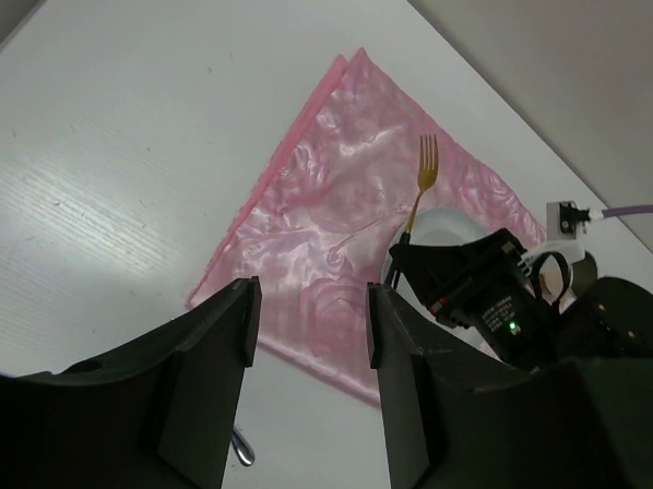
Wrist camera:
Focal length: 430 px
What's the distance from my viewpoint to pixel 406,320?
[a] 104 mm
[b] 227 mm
[a] 104 mm

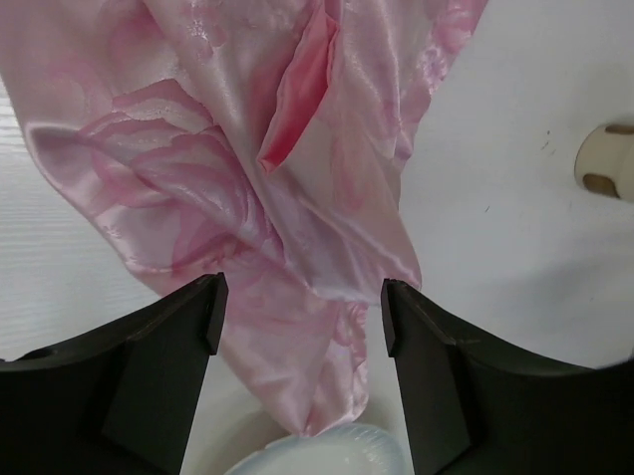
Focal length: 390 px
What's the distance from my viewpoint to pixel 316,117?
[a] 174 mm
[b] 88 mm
[a] 174 mm

